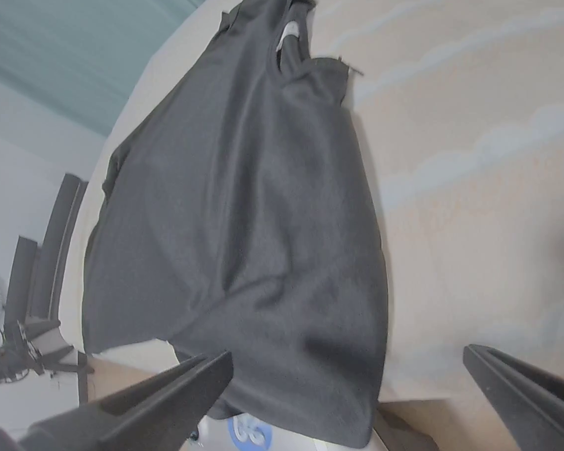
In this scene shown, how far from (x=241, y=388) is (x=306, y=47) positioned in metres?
0.26

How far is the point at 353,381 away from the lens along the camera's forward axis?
9.3 cm

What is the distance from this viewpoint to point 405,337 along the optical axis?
0.09 meters

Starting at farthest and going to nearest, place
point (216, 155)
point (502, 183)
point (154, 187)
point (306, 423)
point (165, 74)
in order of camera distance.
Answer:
point (165, 74)
point (154, 187)
point (216, 155)
point (306, 423)
point (502, 183)

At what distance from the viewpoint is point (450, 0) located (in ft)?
0.39

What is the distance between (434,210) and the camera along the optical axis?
95mm

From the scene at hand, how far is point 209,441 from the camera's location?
1.163 ft

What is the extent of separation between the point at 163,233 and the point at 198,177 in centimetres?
6.7

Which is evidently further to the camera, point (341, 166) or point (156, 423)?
point (341, 166)

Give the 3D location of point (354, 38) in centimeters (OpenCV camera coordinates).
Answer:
(5.0, -14.8, 16.8)

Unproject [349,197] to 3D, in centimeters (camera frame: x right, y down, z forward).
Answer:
(3.3, -1.3, 12.1)

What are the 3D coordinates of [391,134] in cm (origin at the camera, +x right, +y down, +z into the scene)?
(5.5, -4.8, 12.1)

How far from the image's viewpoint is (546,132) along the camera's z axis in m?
0.07

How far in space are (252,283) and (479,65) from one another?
17.6cm

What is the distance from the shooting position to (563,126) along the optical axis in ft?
0.20

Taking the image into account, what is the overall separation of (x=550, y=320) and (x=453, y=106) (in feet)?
0.35

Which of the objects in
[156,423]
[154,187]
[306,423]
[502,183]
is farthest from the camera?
[154,187]

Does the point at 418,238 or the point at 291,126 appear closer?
the point at 418,238

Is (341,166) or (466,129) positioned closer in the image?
(466,129)

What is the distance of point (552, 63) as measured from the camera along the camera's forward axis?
6.7 cm

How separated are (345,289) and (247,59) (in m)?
0.27

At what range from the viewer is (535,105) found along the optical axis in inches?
2.83

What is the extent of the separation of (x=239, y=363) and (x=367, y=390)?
0.07m
